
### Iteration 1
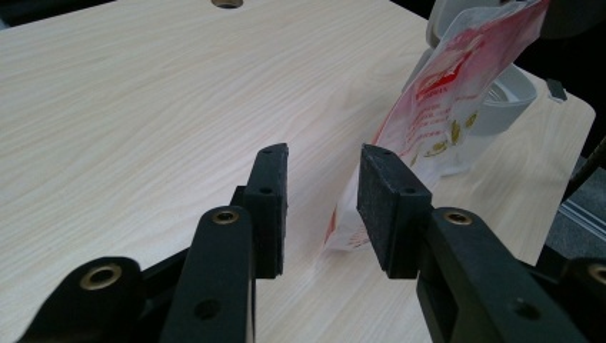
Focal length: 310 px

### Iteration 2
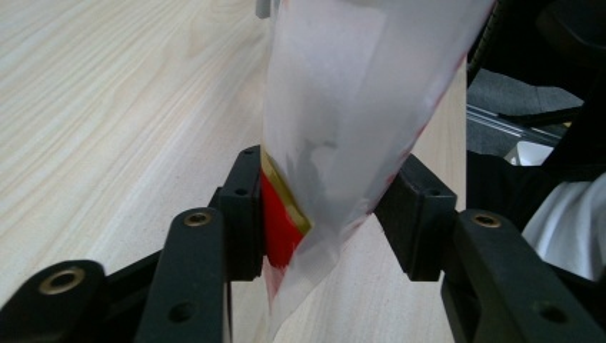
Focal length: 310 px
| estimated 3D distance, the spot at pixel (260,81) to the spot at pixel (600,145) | 39 centimeters |
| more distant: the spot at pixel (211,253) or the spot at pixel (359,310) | the spot at pixel (359,310) |
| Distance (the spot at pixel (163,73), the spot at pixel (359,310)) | 23 centimeters |
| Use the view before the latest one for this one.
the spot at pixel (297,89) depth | 38 centimeters |
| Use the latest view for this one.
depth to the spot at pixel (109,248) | 17 centimeters |
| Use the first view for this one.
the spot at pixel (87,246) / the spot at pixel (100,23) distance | 31 centimeters |
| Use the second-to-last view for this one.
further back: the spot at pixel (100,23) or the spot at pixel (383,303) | the spot at pixel (100,23) |
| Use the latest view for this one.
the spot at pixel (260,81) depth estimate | 26 centimeters |
